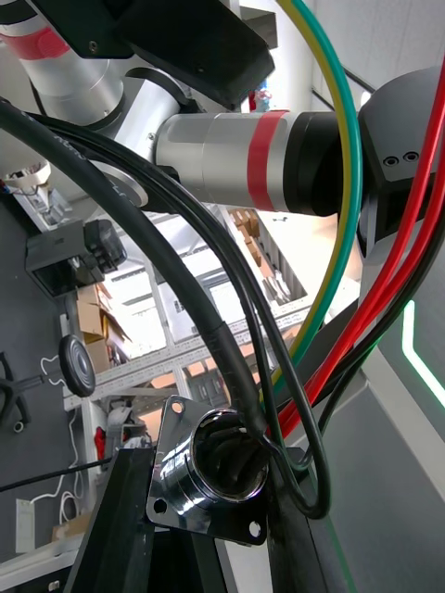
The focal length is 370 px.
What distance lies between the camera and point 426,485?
0.395 feet

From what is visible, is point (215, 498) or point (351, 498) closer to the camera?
point (215, 498)

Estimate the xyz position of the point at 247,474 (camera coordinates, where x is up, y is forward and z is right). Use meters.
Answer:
(-0.045, 0.091, 0.007)

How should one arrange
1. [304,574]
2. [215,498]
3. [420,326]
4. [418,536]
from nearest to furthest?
[304,574] → [215,498] → [418,536] → [420,326]

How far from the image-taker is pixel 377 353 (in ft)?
0.48

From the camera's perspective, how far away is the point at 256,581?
0.14 m

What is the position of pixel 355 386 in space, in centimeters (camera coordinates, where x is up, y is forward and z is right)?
(-3.8, 15.0, 5.6)

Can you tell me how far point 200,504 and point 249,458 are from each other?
0.68 inches

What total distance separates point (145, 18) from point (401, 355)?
16.6cm

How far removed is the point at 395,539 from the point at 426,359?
6.5cm

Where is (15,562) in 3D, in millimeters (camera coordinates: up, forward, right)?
(-189, 253, -143)

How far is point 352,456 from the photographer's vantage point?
0.14 metres

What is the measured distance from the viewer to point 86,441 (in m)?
2.33

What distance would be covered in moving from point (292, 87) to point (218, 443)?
3.32 meters

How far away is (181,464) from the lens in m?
0.10

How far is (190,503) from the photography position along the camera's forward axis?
92mm

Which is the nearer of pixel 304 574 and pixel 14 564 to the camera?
pixel 304 574

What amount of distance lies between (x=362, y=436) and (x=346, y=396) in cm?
1.7

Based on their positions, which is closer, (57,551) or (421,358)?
(421,358)

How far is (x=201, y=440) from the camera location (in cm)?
9.6

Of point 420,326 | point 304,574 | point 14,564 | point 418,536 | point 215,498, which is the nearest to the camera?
point 304,574

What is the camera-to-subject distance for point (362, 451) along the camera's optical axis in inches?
5.60

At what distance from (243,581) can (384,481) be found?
6.7 centimetres
